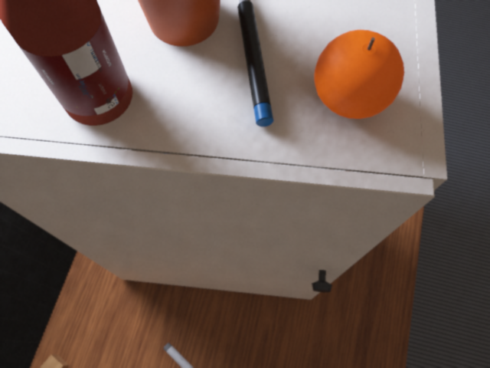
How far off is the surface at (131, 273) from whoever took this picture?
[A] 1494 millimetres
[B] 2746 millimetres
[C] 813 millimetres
C
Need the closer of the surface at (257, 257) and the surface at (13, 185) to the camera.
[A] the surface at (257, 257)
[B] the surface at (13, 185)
B
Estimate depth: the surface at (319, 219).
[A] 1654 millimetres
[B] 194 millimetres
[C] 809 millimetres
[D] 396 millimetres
D
